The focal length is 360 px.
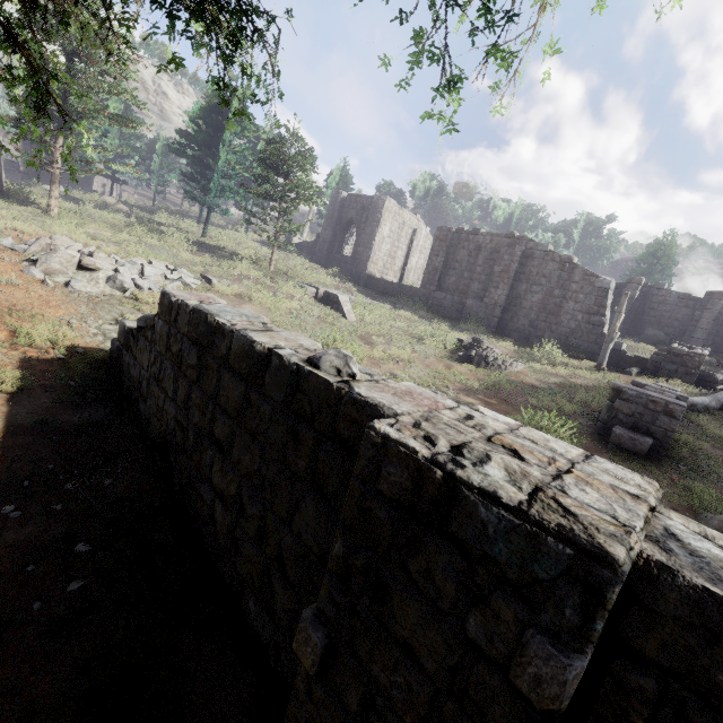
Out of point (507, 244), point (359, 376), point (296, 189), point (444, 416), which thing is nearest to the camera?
point (444, 416)

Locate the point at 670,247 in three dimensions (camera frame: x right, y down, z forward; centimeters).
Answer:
(3125, -1148, 3656)

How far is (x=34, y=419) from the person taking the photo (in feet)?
17.1

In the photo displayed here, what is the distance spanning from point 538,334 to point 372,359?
12.7 metres

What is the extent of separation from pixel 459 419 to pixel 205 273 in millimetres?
15723

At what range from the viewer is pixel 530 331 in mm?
20891

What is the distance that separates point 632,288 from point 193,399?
95.3ft

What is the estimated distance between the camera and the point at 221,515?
157 inches

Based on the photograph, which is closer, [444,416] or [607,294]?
[444,416]

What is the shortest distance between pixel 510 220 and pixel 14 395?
64.9 m

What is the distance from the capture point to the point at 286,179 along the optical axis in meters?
19.9

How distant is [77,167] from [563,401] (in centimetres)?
2322

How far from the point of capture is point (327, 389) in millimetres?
2871

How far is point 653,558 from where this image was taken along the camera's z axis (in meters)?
1.48

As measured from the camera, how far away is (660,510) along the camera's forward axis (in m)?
1.93

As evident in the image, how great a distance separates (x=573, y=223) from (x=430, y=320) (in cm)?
4923

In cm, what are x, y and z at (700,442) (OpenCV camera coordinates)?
(953, 227, 1015)

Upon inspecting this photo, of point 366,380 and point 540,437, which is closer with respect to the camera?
point 540,437

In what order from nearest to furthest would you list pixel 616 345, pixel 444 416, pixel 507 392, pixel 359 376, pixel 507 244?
pixel 444 416 < pixel 359 376 < pixel 507 392 < pixel 616 345 < pixel 507 244

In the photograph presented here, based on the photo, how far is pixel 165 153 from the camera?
44.6 meters

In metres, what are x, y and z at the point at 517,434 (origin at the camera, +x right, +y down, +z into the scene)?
(1.06, 0.50, 2.46)

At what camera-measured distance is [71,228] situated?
15.4 meters
